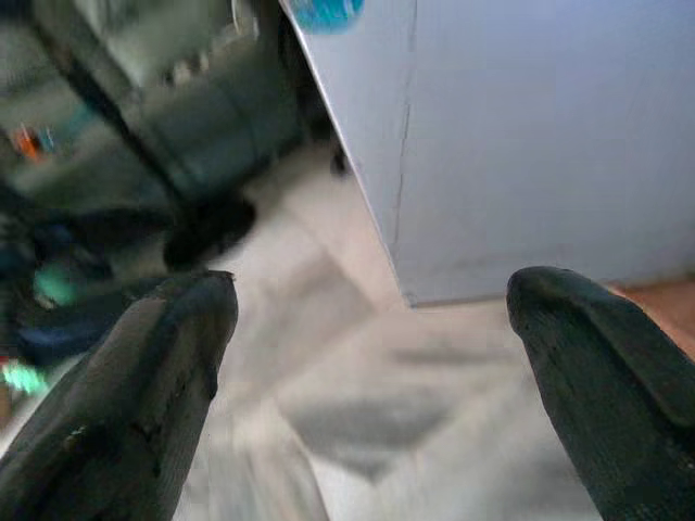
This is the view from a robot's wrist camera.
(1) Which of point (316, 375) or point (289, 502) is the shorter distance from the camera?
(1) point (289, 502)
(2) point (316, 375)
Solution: (1)
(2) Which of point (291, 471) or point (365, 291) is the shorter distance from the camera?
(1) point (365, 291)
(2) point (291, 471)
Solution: (2)
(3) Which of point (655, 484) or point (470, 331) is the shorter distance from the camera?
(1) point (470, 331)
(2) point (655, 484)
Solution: (2)
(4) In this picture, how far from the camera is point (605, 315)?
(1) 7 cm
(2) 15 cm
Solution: (1)
